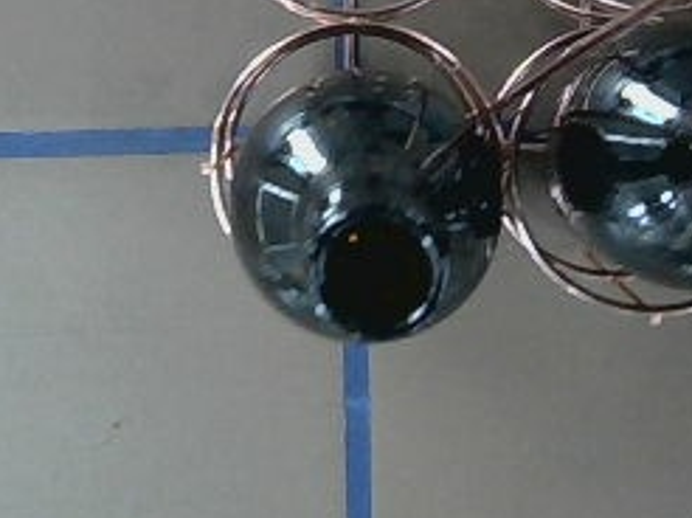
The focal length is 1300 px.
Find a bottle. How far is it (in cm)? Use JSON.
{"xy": [364, 187], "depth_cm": 25.7}
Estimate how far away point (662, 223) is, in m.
0.32
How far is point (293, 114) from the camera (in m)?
0.33
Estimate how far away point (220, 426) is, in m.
0.50
